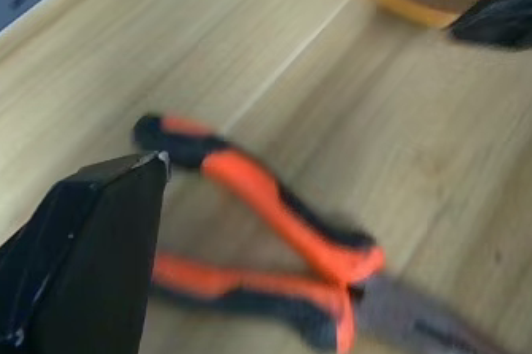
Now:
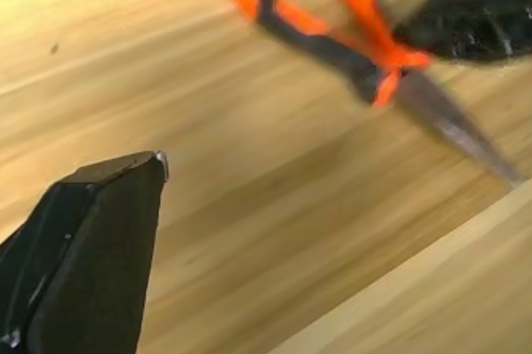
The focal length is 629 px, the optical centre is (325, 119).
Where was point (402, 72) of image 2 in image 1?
[355, 293]
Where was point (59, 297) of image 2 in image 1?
on the gripper
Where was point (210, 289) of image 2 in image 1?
out of view
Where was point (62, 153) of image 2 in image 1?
out of view
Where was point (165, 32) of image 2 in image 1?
out of view
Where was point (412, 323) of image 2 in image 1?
out of view
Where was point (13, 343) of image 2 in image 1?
on the gripper
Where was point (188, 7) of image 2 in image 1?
hidden
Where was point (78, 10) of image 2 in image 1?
out of view
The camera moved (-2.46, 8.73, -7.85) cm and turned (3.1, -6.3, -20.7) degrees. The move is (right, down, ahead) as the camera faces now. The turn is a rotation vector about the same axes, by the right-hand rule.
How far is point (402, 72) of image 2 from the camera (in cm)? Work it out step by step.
In image 1: (355, 293)
Lens distortion: small
With the camera's turn undone = (355, 293) rotated by (-3.1, 6.3, 20.7) degrees = (353, 343)
Shift in y = 343 − 72 = 271 px
Pixels from centre = 343 − 119 = 224 px
Depth = (focal length × move down − pixels from centre × move ahead) ÷ shift = (629 × 8.73 − 224 × (-7.85)) ÷ 271 = (5491.17 − (-1758.4)) ÷ 271 = 7249.57 ÷ 271 = 26.8 cm
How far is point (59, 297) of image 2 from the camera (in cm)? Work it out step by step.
In image 1: it moves with the camera, so can't triangulate
Depth ≈ 6.6 cm
